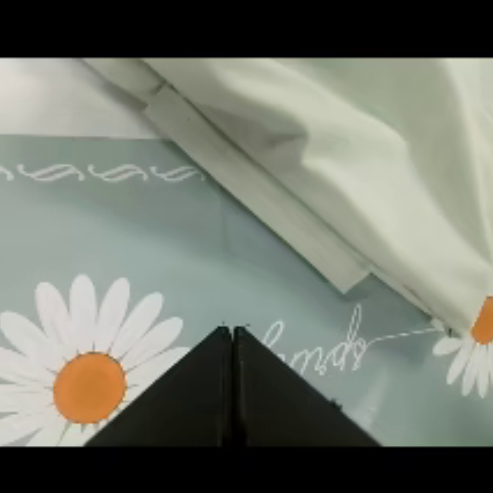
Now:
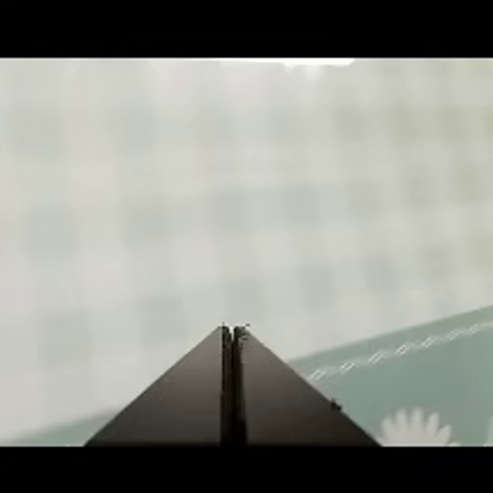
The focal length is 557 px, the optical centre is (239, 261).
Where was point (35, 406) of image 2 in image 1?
[41, 130]
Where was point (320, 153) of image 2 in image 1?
out of view
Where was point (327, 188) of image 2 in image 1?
out of view
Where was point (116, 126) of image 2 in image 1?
out of view
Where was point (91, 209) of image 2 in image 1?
out of view
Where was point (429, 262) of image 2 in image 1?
out of view
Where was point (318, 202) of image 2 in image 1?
out of view
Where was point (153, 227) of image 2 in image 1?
out of view
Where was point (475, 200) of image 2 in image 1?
out of view
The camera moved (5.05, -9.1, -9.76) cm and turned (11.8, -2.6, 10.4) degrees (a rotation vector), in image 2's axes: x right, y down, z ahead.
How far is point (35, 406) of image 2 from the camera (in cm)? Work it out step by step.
In image 1: (41, 130)
Lens distortion: small
Corrected for the turn = (41, 130) rotated by (-11.8, 2.6, -10.4) degrees = (63, 282)
Disparity in y = 282 - 406 = -124 px
Pixels from centre = 282 - 261 = 21 px
Depth = (focal length * move down - pixels from centre * move ahead) / disparity = (557 * (-9.1) - 21 * (-9.76)) / (-124) = (-5068.7 - (-204.96)) / (-124) = -4863.74 / (-124) = 39.2 cm
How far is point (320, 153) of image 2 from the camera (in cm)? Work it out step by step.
In image 1: out of view, so can't triangulate
Depth by eye: about 53.3 cm
